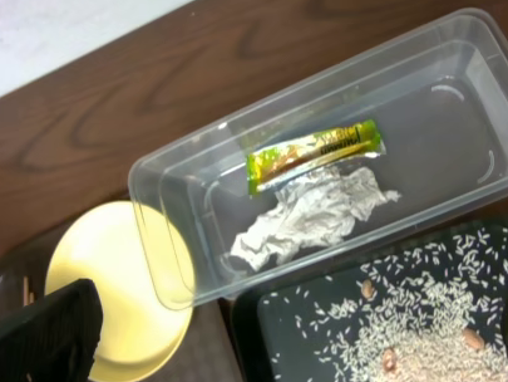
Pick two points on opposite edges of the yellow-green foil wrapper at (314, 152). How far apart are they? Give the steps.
Physical size ≈ 13.4 cm
Edges: (247, 174), (379, 132)
Size in the image = √((379 - 247)² + (174 - 132)²) = 139 px
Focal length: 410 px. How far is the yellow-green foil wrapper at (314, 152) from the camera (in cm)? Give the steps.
Depth = focal length × physical size / size in the image = 410 × 13.4 / 139 = 39.5 cm
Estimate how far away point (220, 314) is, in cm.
41.3
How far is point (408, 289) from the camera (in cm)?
36.7
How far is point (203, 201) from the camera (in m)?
0.435
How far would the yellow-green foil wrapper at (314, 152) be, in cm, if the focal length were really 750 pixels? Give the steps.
Depth = focal length × physical size / size in the image = 750 × 13.4 / 139 = 72.3 cm
